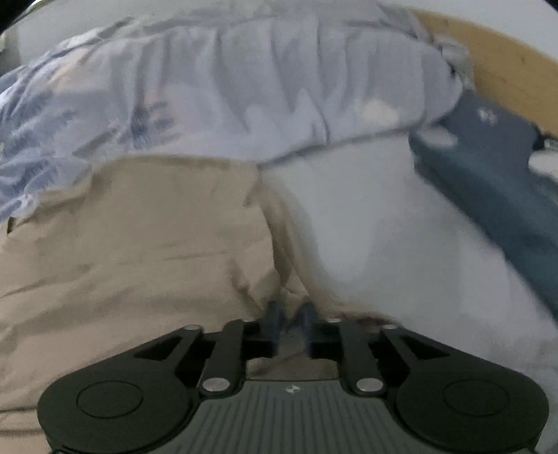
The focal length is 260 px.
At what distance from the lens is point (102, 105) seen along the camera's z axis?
317mm

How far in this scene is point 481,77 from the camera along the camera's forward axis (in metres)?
0.594

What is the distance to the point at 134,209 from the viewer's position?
232 millimetres

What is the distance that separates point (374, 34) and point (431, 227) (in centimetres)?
64.0

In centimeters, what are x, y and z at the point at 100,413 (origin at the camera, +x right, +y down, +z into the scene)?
(-4.2, 3.7, 3.5)

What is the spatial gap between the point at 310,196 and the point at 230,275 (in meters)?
0.147

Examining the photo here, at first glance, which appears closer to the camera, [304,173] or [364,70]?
[304,173]

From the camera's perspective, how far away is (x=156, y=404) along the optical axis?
1.70 inches

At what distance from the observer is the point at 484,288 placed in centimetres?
21.3

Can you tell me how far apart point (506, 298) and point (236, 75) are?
557mm

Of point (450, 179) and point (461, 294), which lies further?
point (450, 179)

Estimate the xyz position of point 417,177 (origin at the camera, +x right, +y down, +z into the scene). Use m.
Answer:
(0.187, -0.100, 0.347)

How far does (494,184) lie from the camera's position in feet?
0.803

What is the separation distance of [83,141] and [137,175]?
184 millimetres

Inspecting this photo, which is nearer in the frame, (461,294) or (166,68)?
(461,294)

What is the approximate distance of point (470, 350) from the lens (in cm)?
16.8

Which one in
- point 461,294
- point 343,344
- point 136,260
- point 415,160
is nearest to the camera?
point 343,344

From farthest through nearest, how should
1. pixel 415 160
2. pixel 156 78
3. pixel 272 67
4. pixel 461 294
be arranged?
pixel 272 67 > pixel 156 78 > pixel 415 160 > pixel 461 294

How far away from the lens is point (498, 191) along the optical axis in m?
0.239

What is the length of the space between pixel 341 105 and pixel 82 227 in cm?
50.4

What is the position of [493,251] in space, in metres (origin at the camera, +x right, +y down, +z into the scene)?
(0.246, 0.008, 0.246)

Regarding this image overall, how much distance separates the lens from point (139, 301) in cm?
16.0

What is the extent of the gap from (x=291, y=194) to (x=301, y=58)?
1.316 feet
